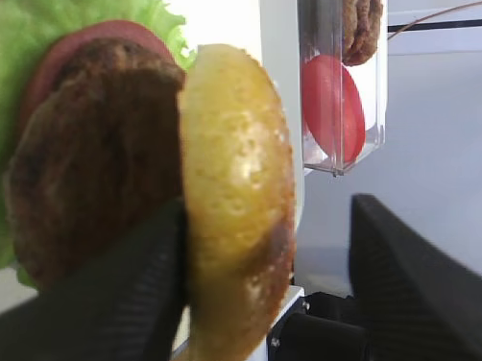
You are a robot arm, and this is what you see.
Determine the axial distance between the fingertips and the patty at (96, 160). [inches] 0.6 inches from the fingertips.
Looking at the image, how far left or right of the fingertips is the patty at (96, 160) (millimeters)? Around 47 millimeters to the left.
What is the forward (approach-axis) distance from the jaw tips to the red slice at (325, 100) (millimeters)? Roughly 201 millimeters ahead of the tips.
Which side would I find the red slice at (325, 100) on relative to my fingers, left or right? Should be right.
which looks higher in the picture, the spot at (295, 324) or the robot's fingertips The robot's fingertips are higher in the picture.
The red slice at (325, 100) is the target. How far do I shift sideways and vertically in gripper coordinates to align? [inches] It's 1.6 inches to the right and 0.9 inches down.
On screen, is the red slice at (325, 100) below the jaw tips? No.
